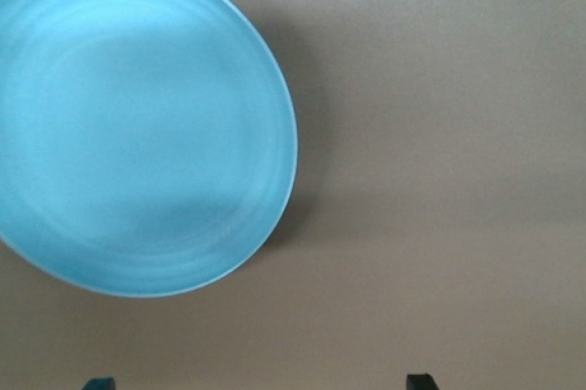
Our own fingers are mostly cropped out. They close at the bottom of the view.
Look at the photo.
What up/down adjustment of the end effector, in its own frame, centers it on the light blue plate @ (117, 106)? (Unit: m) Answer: 0.101 metres up.
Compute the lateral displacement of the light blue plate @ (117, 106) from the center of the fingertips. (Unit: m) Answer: 0.092 metres left.
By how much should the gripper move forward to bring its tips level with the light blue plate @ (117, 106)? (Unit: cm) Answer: 13.6 centimetres.
